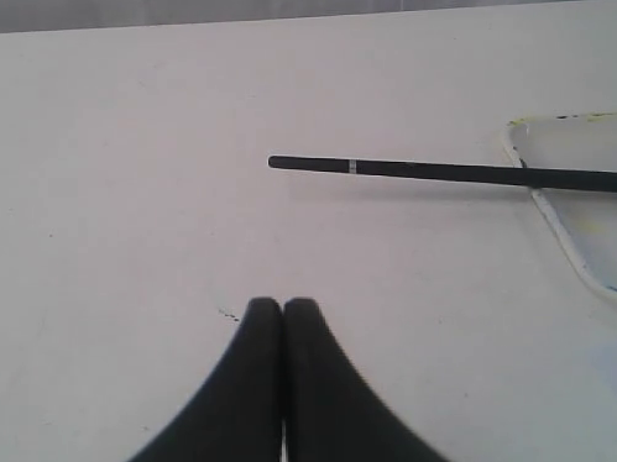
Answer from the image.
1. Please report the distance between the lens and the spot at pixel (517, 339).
32.0 centimetres
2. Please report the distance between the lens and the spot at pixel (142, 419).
29.1 centimetres
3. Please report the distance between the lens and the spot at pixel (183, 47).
66.1 centimetres
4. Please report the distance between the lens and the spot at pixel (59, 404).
29.9 centimetres
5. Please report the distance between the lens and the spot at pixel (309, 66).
60.0 centimetres
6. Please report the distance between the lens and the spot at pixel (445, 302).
34.2 centimetres
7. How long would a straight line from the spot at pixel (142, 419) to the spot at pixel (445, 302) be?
16.8 centimetres
